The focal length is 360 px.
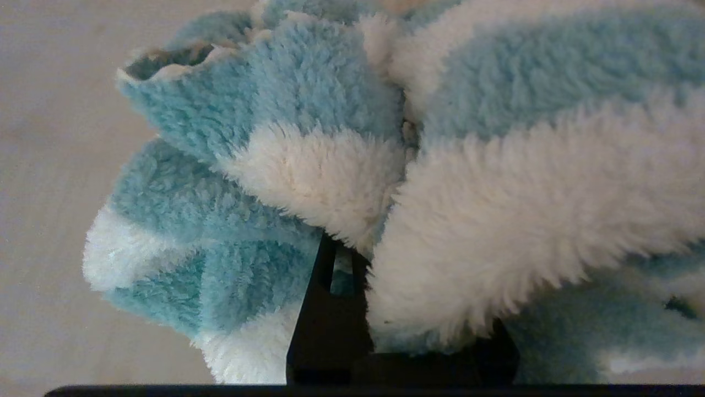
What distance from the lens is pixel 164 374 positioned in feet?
0.541

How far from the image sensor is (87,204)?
193 mm

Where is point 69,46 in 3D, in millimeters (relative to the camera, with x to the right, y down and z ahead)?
(-187, -101, 230)

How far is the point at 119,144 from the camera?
20.6cm

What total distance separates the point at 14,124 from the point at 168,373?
0.176m

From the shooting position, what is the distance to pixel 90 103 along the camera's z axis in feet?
0.707

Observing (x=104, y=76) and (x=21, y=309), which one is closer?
(x=21, y=309)

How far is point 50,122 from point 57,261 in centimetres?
8.8

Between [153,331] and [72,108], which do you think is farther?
[72,108]

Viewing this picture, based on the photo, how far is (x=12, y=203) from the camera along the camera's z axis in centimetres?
19.2

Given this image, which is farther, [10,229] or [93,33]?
[93,33]

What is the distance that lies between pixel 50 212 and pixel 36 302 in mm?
48

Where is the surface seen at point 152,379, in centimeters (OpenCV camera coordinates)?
(-9.5, 8.3, 16.4)

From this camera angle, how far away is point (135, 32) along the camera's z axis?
0.236m

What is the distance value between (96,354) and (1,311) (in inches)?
2.13

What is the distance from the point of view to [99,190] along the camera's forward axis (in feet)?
0.642

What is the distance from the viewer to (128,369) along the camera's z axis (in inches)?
6.51

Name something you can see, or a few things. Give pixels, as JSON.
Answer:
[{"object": "cloth", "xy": [264, 111]}]
